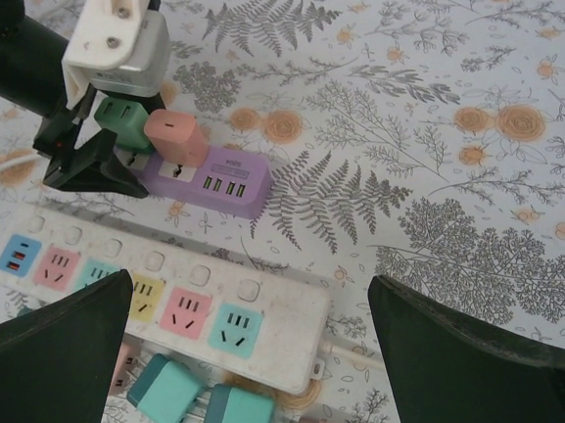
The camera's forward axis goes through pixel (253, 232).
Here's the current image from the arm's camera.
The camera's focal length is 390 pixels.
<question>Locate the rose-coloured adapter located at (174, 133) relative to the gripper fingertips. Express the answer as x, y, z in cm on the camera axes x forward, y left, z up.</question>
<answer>16.1, 6.2, 9.9</answer>
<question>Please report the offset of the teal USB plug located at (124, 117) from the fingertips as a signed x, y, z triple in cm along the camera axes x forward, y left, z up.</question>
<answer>17.0, 10.6, 11.5</answer>
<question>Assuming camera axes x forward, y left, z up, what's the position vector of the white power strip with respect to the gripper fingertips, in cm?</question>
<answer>14.0, 0.4, -4.8</answer>
